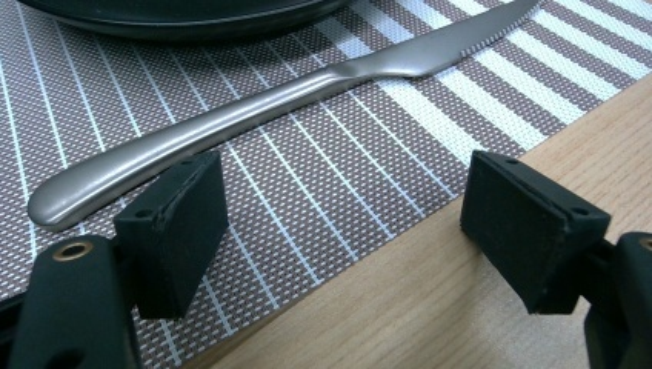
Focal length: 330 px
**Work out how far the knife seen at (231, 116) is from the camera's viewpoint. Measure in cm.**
11.9

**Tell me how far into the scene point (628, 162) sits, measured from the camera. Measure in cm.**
11.4

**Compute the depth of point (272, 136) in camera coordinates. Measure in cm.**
12.0

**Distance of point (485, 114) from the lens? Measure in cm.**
12.5

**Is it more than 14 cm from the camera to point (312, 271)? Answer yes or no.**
No

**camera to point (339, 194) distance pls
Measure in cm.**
10.7

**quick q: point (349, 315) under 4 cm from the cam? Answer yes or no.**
No

